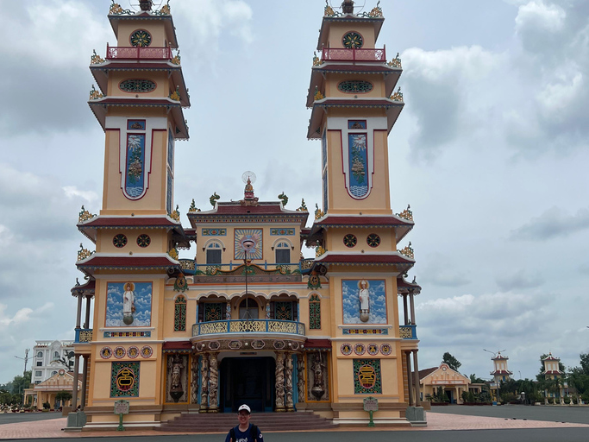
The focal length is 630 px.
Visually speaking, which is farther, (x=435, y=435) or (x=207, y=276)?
(x=207, y=276)

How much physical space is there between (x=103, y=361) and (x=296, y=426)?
31.0 ft

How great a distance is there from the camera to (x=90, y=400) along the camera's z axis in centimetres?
2857

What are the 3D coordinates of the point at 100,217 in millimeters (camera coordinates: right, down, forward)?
(-9494, -189, 30432)

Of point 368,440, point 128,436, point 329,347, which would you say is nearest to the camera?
point 368,440

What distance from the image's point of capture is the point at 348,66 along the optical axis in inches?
1298

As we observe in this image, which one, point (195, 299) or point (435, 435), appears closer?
point (435, 435)

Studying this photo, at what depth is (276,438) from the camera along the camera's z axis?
869 inches

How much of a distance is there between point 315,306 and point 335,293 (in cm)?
121

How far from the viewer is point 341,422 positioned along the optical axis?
28602 mm

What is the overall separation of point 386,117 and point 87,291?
1820 cm

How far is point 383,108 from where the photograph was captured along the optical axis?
3280cm

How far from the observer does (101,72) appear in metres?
33.0

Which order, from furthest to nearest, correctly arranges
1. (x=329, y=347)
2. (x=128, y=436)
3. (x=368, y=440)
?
(x=329, y=347), (x=128, y=436), (x=368, y=440)

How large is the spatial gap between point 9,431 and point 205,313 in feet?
34.3

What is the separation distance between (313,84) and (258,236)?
949 centimetres

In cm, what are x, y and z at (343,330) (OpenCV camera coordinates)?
(233, 519, 2983)

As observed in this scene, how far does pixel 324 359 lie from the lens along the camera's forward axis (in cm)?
3021

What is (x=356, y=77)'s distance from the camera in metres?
33.4

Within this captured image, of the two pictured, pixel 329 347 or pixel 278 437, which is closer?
pixel 278 437

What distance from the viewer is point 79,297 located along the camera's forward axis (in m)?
32.7

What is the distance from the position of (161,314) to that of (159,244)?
3.42m

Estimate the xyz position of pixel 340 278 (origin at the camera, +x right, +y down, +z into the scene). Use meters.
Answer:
(2.22, 2.78, 30.45)
